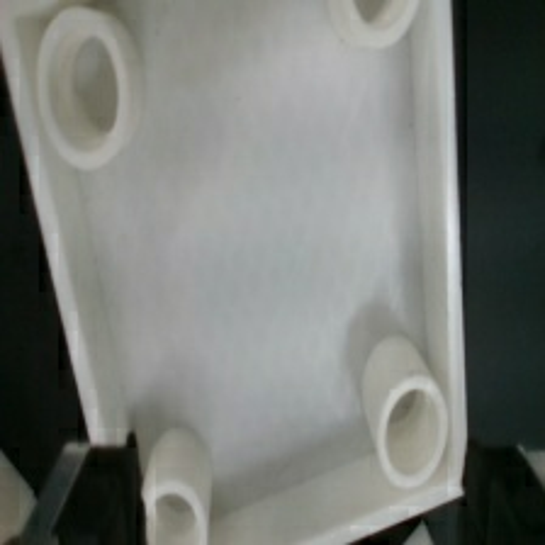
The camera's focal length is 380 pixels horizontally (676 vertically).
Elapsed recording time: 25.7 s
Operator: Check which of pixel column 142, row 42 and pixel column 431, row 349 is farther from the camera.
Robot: pixel column 431, row 349
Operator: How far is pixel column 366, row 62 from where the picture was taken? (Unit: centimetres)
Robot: 17.4
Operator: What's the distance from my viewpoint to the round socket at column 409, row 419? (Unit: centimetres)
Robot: 19.7
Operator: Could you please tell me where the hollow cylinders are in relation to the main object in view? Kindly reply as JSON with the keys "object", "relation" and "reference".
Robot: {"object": "hollow cylinders", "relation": "in", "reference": "white tray-like piece"}
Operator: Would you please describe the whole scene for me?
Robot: A white, shallow, tray-like piece with raised edges fills most of the view, with a hollow round post near each corner. The surroundings are mostly black or very dark. Dark shapes that look like parts of a gripper show at the lower edges.
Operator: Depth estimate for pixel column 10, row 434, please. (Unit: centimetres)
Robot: 19.2
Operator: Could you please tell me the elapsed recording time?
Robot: The elapsed recording time is 25.7 s.
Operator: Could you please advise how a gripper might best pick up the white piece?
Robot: Grip it gently by one of its raised side walls and keep it level while lifting.
